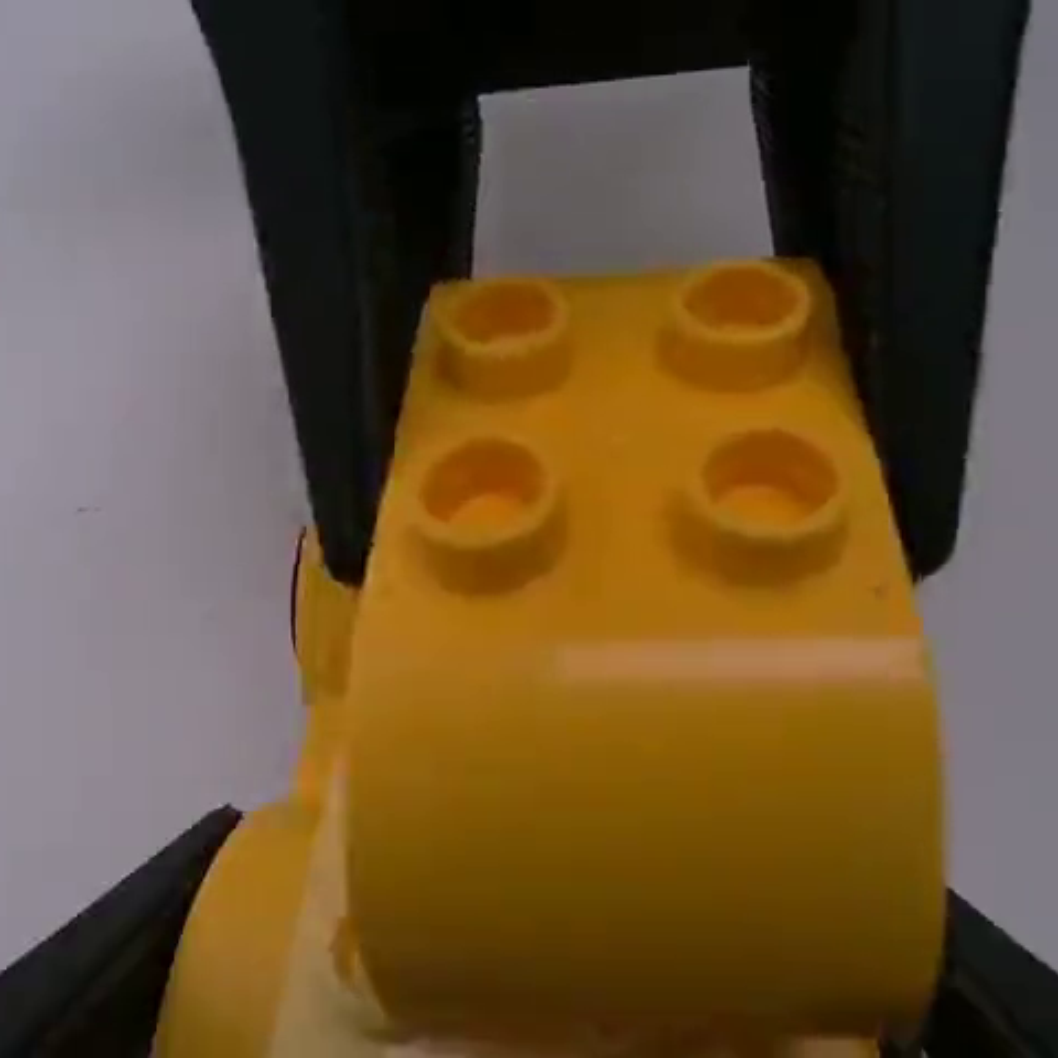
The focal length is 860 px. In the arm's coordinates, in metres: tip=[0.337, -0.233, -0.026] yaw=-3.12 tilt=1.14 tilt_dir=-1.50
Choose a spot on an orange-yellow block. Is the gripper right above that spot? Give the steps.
Orange-yellow block: at (644, 761)
Where the gripper would land: (523, 849)
Error right in the image ≈ 0.012 m
Error up in the image ≈ -0.013 m, after correcting for the viewing angle (in raw pixels, the point is above the landing spot)
Image right, in the arm's axes = (cos(yaw), sin(yaw)) = (cos(-3.12), sin(-3.12)) = (-1.000, -0.022)
Image up, in the arm's axes = (-sin(yaw), cos(yaw)) = (0.022, -1.000)
Move = error right × image right + error up × image up = 0.012 × (-1.000, -0.022) + (-0.013) × (0.022, -1.000) = (-0.012, 0.013) m
New position = tip + move = (0.337, -0.233) + (-0.012, 0.013) = (0.325, -0.220) m
Distance to move = √((-0.012)² + 0.013²) = 0.018 m
Lined up (within 0.02 m)? 0.018 < 0.02, so yes
